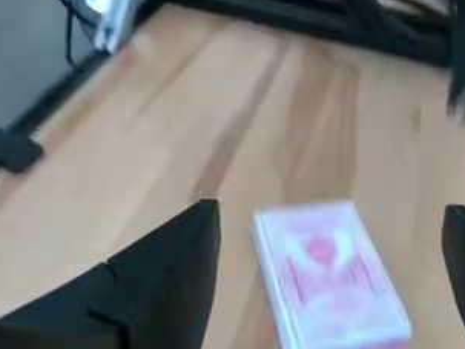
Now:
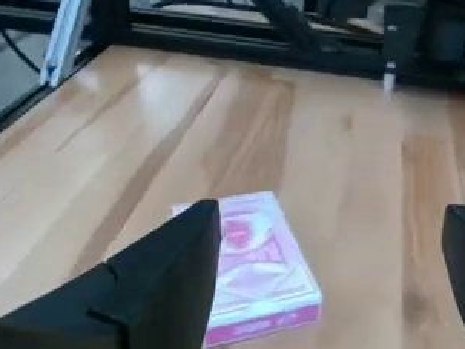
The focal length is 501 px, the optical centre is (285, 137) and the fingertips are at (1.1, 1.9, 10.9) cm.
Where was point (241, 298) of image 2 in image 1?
[332, 327]
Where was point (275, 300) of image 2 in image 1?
[366, 331]
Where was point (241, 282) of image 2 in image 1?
[332, 308]
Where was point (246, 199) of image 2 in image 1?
[325, 209]
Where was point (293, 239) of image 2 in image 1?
[380, 262]
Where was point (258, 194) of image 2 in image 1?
[337, 204]
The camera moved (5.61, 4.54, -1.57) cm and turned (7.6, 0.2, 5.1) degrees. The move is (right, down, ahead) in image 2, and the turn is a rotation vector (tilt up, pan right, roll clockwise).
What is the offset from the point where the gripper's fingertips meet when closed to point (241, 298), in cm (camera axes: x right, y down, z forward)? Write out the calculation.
In image 1: (332, 327)
Lens distortion: small
Corrected for the turn = (332, 327) rotated by (-7.6, -0.2, -5.1) degrees = (354, 402)
Shift in x = 354 - 241 = 113 px
Pixels from centre = 354 - 285 = 69 px
Depth = (focal length × move right - pixels from centre × move ahead) / shift = (501 × 5.61 - 69 × (-1.57)) / 113 = (2810.61 - (-108.33)) / 113 = 2918.94 / 113 = 25.8 cm
Right of the camera = (x - centre x) × depth / focal length = (241 - 285) × 25.8 / 501 = -2.3 cm
Down from the camera = (y - centre y) × depth / focal length = (298 - 137) × 25.8 / 501 = 8.3 cm
Offset = (right, down, depth) - fingertips = (-2.3, 8.3, 25.8) - (1.1, 1.9, 10.9) = (-3.4, 6.4, 14.9) cm
If I closed now, would that point be between the fingertips? no
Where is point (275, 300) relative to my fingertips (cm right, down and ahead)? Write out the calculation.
In image 1: (366, 331)
Lens distortion: small
Corrected for the turn = (366, 331) rotated by (-7.6, -0.2, -5.1) degrees = (390, 403)
Shift in x = 390 - 275 = 115 px
Pixels from centre = 390 - 285 = 105 px
Depth = (focal length × move right - pixels from centre × move ahead) / shift = (501 × 5.61 - 105 × (-1.57)) / 115 = (2810.61 - (-164.85)) / 115 = 2975.46 / 115 = 25.9 cm
Right of the camera = (x - centre x) × depth / focal length = (275 - 285) × 25.9 / 501 = -0.5 cm
Down from the camera = (y - centre y) × depth / focal length = (300 - 137) × 25.9 / 501 = 8.4 cm
Offset = (right, down, depth) - fingertips = (-0.5, 8.4, 25.9) - (1.1, 1.9, 10.9) = (-1.6, 6.5, 15.0) cm
If I closed now, would that point be between the fingertips? no
